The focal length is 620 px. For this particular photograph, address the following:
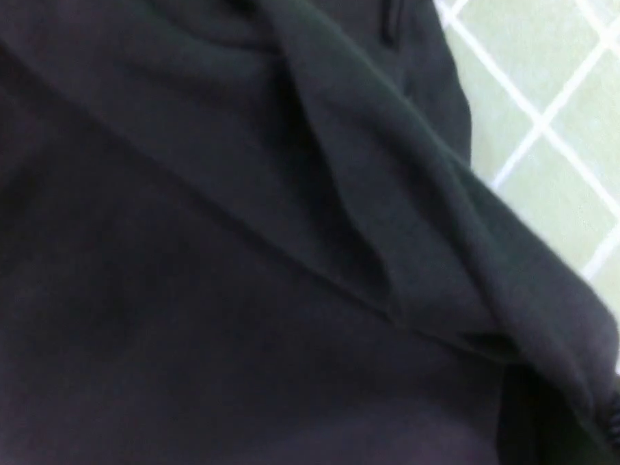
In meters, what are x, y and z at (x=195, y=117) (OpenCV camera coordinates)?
(-0.030, -0.030, 0.167)

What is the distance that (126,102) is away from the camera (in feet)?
0.54

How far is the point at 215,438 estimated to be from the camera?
16.6cm

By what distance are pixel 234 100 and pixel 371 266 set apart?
0.188 ft

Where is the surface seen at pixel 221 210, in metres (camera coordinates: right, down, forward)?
(-0.024, -0.006, 0.169)

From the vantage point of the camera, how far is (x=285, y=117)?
0.551 ft

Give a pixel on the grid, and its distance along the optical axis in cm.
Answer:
(601, 128), 20.6 cm

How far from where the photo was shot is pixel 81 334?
16.1 cm

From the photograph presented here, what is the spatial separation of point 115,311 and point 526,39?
0.488 feet

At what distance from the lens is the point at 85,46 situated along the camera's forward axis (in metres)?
0.16

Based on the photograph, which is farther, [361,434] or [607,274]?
[607,274]

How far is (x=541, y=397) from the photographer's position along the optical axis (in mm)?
94

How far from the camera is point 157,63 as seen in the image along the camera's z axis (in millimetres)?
164

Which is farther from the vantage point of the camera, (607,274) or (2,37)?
(607,274)

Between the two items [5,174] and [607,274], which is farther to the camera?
[607,274]

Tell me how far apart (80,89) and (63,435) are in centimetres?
8.8

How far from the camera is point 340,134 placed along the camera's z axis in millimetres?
161

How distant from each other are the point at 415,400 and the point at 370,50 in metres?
0.10

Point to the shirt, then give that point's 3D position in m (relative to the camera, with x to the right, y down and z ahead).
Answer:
[156, 264], at (-0.041, 0.008, 0.166)
